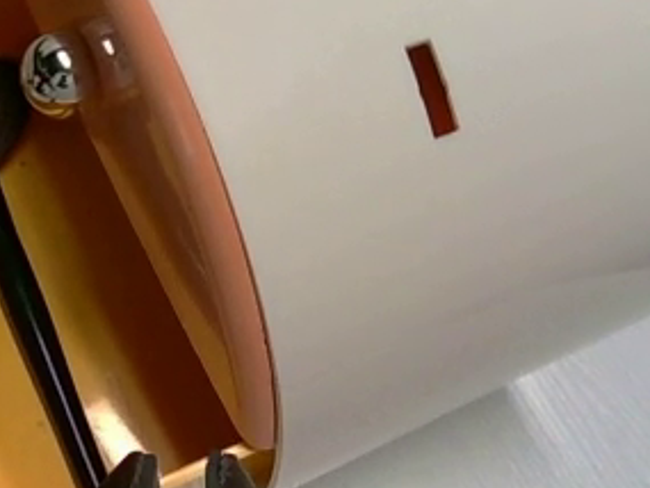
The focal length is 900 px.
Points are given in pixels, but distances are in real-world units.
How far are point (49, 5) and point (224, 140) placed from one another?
0.349ft

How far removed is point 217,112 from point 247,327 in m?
0.049

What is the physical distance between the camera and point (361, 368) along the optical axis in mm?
230

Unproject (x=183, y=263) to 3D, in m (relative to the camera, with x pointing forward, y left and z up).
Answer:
(0.226, 0.036, -0.005)

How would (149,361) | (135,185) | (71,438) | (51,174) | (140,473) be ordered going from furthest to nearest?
(51,174) > (149,361) > (71,438) > (135,185) > (140,473)

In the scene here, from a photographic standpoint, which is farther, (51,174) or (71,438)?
(51,174)

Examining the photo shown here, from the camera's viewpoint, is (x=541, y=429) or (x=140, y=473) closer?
(x=140, y=473)

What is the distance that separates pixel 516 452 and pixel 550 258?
21.4 cm

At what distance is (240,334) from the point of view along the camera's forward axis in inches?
8.30

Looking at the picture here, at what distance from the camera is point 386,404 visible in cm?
24.9

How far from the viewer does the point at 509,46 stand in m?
0.227

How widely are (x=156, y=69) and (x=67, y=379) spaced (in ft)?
0.481

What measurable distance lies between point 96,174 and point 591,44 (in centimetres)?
19.3

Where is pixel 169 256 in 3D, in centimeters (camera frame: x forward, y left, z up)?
(23.5, 4.1, -0.3)

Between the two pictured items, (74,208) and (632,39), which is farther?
(74,208)

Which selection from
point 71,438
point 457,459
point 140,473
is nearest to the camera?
point 140,473

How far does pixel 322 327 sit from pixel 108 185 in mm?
164

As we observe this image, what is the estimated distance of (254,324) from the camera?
0.682 ft

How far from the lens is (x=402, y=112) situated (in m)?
0.216

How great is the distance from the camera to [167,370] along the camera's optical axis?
322 mm

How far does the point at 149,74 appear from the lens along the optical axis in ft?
0.660

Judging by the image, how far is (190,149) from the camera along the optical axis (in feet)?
0.653

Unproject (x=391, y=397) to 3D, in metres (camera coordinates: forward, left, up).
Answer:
(0.248, -0.018, -0.043)
